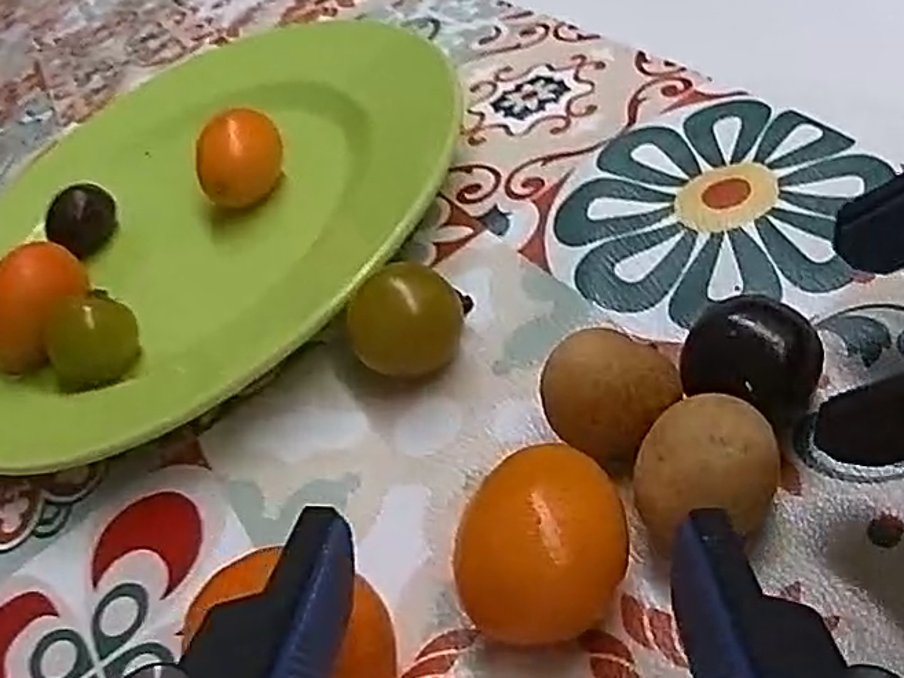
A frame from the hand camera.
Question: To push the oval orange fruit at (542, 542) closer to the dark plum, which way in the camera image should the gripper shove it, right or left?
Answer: Right

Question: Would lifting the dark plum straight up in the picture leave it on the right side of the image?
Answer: Yes

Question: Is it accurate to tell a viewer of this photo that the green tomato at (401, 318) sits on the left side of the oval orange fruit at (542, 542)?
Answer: Yes

